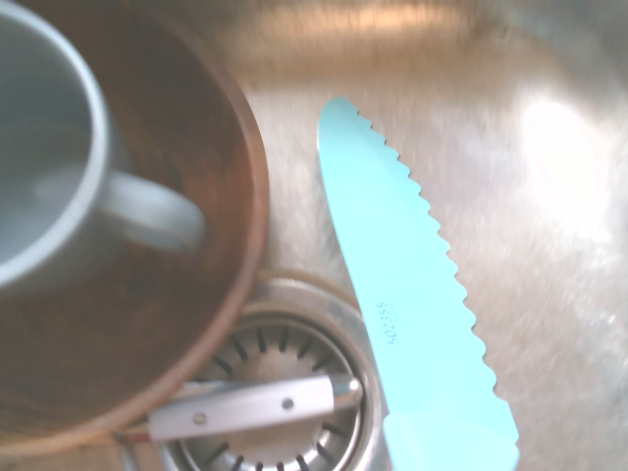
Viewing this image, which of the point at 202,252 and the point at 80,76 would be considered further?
the point at 202,252

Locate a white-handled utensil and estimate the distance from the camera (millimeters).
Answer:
(245, 406), 236 millimeters

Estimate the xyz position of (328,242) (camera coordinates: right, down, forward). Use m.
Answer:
(0.006, 0.005, 0.257)

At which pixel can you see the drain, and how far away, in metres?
(270, 339), 0.253 metres

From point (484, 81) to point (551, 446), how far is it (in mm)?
158

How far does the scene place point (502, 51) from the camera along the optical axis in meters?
0.274

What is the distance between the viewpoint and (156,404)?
18.8 cm

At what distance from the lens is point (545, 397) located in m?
0.243

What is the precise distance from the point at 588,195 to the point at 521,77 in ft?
0.200

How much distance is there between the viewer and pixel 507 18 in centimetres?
27.3

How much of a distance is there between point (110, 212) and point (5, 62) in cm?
7.8

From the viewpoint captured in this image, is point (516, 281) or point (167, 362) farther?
point (516, 281)

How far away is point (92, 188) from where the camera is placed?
15.6 cm

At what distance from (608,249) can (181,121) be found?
186 millimetres

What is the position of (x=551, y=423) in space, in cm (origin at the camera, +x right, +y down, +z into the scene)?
(9.5, 7.7, 24.0)

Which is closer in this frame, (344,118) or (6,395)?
(6,395)

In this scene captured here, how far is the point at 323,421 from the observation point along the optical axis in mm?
243

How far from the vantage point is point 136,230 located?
0.179 metres

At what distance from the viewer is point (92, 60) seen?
23.9 cm
